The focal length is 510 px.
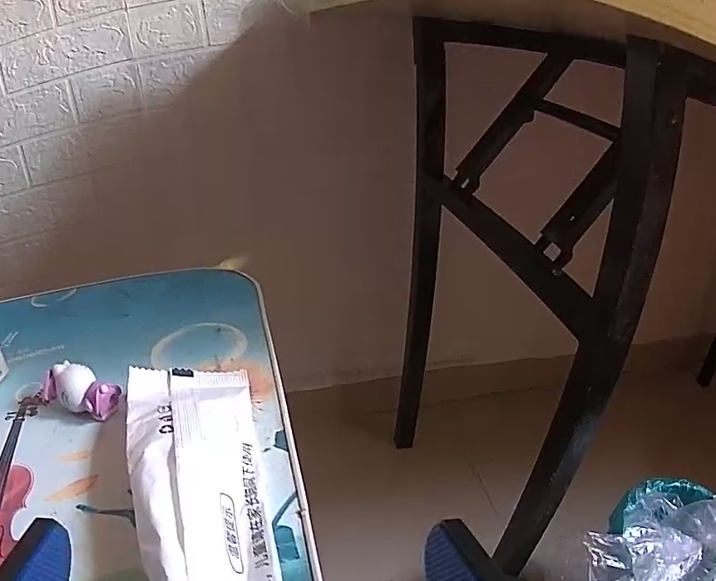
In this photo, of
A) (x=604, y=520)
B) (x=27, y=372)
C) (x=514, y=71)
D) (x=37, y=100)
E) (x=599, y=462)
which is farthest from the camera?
(x=599, y=462)

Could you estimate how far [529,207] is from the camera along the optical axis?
2.792ft

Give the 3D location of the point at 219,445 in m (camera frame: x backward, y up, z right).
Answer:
(-0.167, -0.054, -0.048)

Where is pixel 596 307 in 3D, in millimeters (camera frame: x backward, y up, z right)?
(-349, -5, 178)

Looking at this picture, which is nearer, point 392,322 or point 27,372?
point 27,372

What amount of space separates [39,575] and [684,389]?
1381 millimetres

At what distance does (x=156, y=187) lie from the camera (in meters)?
0.696

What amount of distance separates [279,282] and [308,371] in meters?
0.193

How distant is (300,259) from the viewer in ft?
2.658

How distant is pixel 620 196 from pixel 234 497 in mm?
298

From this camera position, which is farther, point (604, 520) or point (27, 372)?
point (604, 520)

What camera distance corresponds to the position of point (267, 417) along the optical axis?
205 mm

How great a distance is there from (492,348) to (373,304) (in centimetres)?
28.8

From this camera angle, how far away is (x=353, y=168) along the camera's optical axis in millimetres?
759

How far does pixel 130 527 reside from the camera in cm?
14.9

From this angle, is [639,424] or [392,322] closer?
[392,322]

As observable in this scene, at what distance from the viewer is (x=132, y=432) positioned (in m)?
0.168

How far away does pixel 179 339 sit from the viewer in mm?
258

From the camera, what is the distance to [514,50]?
2.224 feet

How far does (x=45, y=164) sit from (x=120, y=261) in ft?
0.644

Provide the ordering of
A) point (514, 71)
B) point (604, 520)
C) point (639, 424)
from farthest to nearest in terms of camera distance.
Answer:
point (639, 424), point (604, 520), point (514, 71)

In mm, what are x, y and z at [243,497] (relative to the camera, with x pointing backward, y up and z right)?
(-153, -67, -36)

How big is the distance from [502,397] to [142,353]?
3.094 feet
